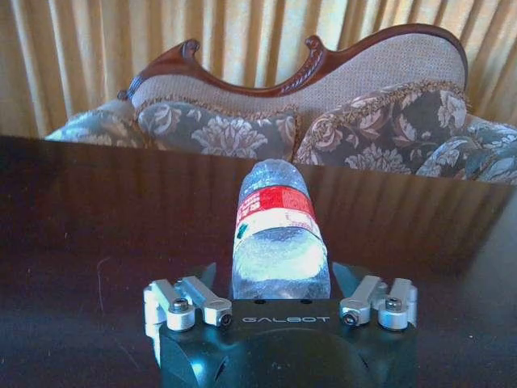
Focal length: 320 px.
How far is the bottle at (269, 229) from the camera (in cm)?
23.4
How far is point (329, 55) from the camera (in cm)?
152.7
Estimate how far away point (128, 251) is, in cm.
26.7
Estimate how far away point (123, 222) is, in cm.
30.2
